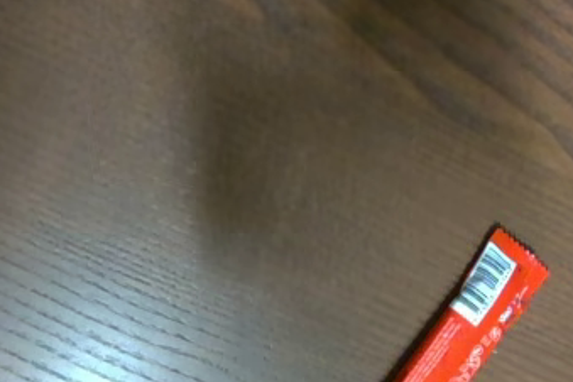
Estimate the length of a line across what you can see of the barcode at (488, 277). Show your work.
Physical size ~ 3.2 cm
Opposite edges: (465, 317), (503, 254)
Apparent size = sqrt((503 - 465)**2 + (317 - 254)**2) = 74 px
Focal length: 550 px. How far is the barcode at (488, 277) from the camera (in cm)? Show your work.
Distance from the camera = focal length * physical size / apparent size = 550 * 3.2 / 74 = 23.8 cm
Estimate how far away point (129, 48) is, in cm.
20.5
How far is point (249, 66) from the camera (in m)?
0.21
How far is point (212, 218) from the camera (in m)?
0.22
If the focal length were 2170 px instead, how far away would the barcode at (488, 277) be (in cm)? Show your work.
Distance from the camera = focal length * physical size / apparent size = 2170 * 3.2 / 74 = 93.8 cm
